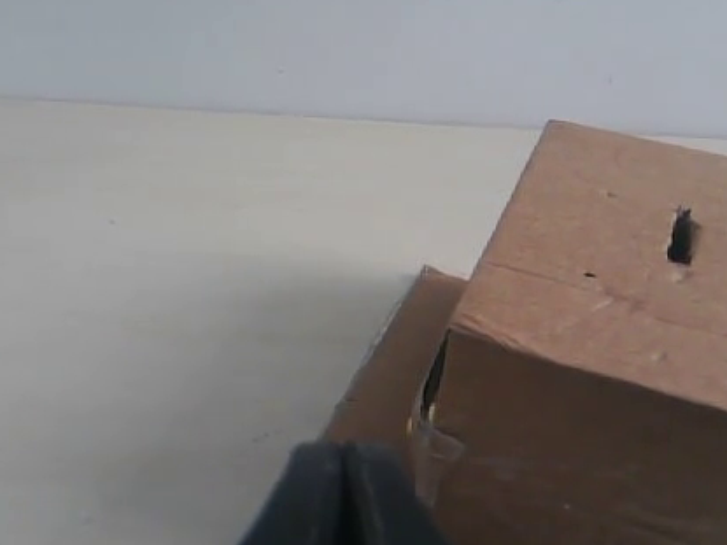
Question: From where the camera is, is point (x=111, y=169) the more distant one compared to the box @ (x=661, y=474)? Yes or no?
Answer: Yes.

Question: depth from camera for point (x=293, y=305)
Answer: Point (x=293, y=305) sits about 457 mm away.

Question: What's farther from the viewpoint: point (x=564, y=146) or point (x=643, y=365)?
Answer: I think point (x=564, y=146).

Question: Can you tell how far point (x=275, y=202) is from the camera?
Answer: Close to 549 mm.

